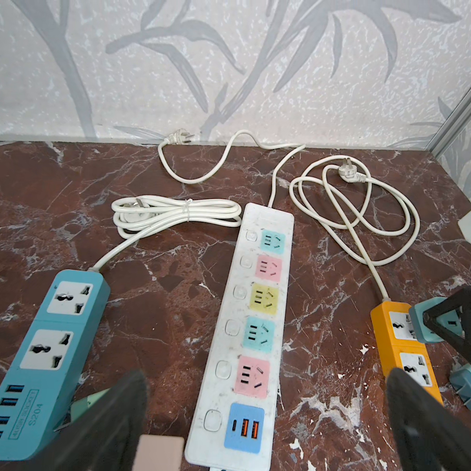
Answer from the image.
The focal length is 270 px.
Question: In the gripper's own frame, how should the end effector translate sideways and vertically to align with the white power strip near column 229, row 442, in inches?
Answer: Move 1.3 inches to the left and 7.2 inches down.

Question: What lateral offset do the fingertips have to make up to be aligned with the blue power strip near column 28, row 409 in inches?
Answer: 8.0 inches to the left, more or less.

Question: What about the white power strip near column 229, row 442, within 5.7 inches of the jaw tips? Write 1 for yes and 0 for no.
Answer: 0

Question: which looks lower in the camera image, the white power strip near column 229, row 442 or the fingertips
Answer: In the camera image, the white power strip near column 229, row 442 appears lower than the fingertips.

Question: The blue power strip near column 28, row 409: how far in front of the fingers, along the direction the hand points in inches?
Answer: Looks like 3.2 inches.

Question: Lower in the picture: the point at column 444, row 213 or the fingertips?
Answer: The fingertips are lower in the picture.

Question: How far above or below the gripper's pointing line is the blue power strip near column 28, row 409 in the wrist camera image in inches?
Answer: 5.6 inches down in the tool frame.

